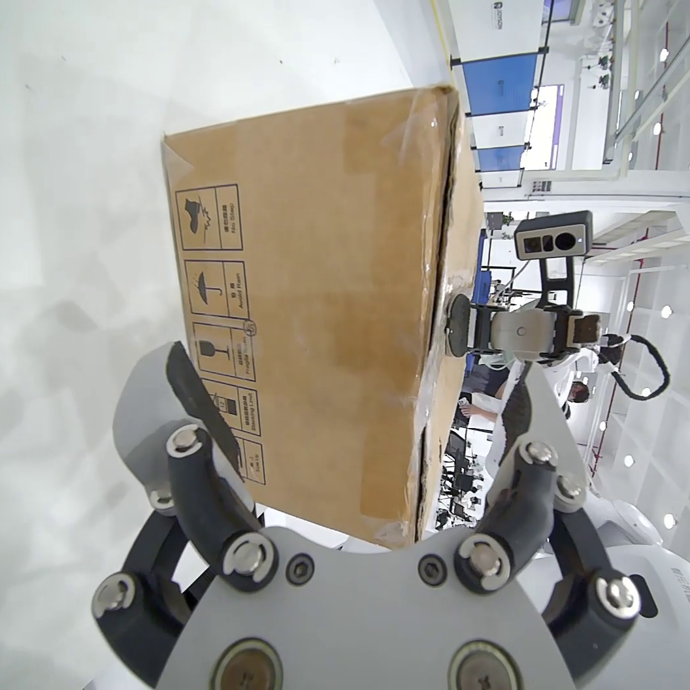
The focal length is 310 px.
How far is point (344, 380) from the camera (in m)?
0.170
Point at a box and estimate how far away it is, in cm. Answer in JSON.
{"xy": [327, 230], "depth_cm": 15.1}
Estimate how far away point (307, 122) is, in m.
0.142
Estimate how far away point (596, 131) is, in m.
4.542
